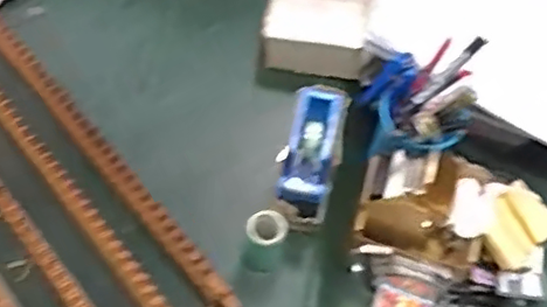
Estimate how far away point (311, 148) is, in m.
0.662
